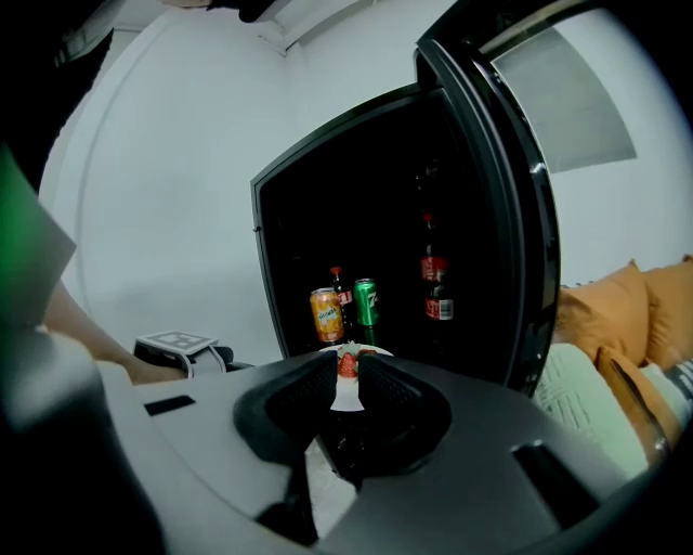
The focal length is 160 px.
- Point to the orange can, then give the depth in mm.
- (326, 315), 334 millimetres
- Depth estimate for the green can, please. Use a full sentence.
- The z-distance from the camera to the green can is 390 millimetres.
